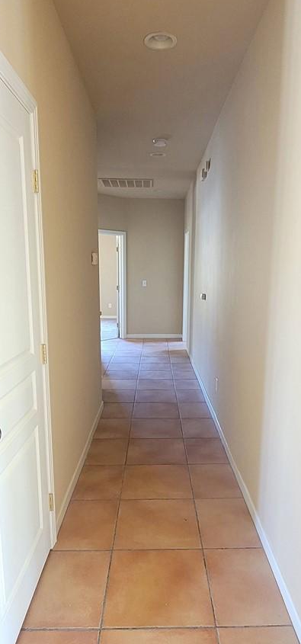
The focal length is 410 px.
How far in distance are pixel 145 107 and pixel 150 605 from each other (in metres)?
3.40

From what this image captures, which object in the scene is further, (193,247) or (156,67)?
(193,247)

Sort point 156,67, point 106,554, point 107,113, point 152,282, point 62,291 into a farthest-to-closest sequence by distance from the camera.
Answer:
1. point 152,282
2. point 107,113
3. point 156,67
4. point 62,291
5. point 106,554

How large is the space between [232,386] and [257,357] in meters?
0.72

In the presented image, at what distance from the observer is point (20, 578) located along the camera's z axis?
1.51 m

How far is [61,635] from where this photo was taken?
148 cm

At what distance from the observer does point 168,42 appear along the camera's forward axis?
2429mm

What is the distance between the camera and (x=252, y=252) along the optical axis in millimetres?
2271

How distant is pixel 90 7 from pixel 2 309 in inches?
66.6

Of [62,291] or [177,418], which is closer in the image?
[62,291]

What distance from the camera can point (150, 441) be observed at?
321cm

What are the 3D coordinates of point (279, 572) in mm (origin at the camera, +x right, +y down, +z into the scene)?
(554, 1079, 1712)

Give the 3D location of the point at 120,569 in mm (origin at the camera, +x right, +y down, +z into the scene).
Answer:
(-137, 1123, 1818)

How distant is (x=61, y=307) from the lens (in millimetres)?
2249

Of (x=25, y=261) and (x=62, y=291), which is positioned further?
(x=62, y=291)

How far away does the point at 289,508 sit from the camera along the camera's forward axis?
1.61m

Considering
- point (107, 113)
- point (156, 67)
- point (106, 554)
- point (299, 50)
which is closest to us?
point (299, 50)

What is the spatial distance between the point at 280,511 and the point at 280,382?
1.82 feet

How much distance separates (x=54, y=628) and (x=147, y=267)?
6.57 meters

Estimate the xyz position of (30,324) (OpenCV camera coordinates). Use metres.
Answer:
(-0.49, 0.01, 1.69)

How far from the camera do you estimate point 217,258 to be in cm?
352

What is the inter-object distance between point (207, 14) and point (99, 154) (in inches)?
114

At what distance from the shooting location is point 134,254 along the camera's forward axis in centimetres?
763
